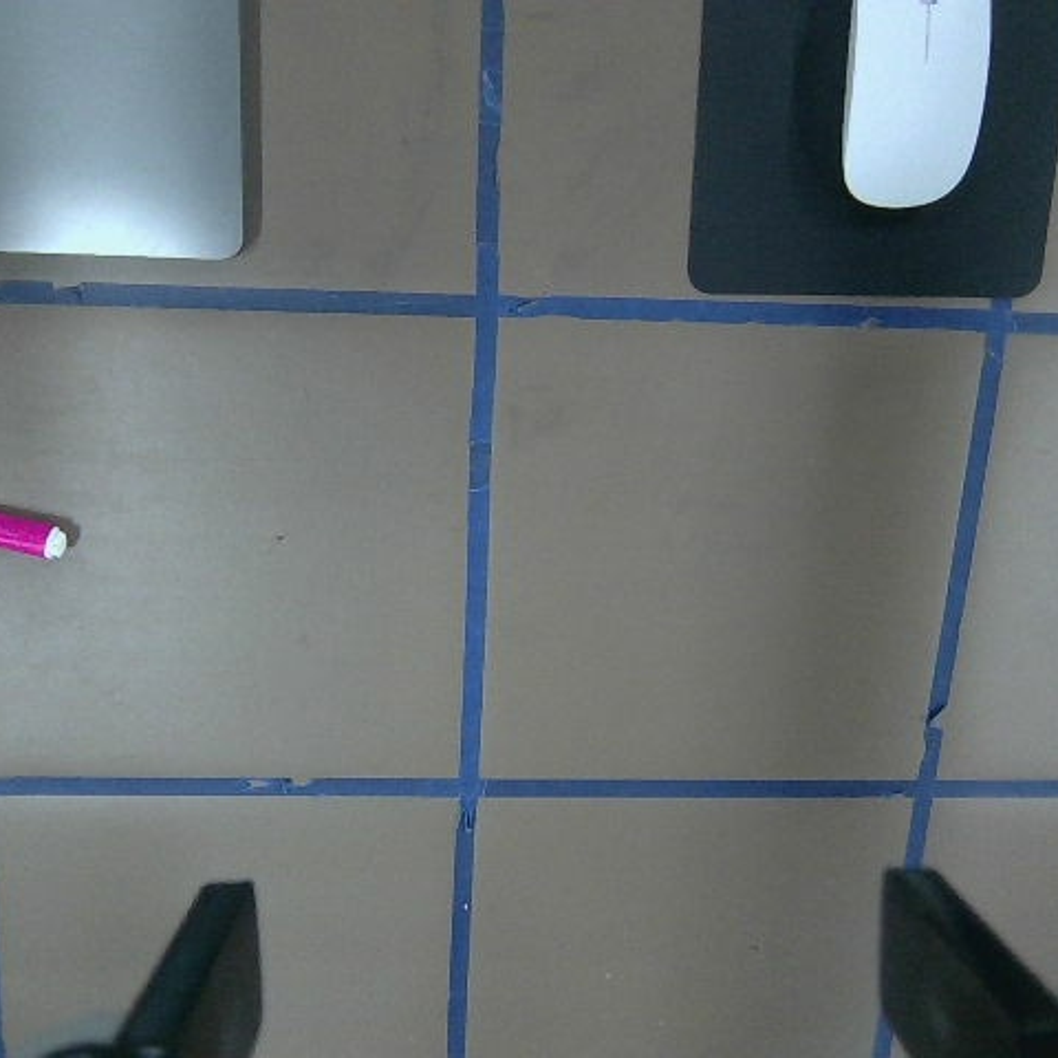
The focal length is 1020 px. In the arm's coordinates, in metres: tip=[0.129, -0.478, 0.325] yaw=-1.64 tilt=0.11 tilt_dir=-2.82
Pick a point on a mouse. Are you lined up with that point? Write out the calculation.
Mouse: pixel (920, 54)
Where the gripper would land: (485, 519)
Gap right in the picture ≈ 0.183 m
Gap up in the picture ≈ 0.198 m
Picture right, in the arm's axes = (cos(yaw), sin(yaw)) = (cos(-1.64), sin(-1.64)) = (-0.069, -0.998)
Picture up, in the arm's axes = (-sin(yaw), cos(yaw)) = (0.998, -0.069)
Move = gap right · picture right + gap up · picture up = 0.183 · (-0.069, -0.998) + 0.198 · (0.998, -0.069) = (0.185, -0.196) m
Goal = tip + move = (0.129, -0.478) + (0.185, -0.196) = (0.314, -0.674) m
Length of the move = √(0.185² + (-0.196)²) = 0.270 m
Lined up (within 0.02 m)? 0.270 ≥ 0.02, so no
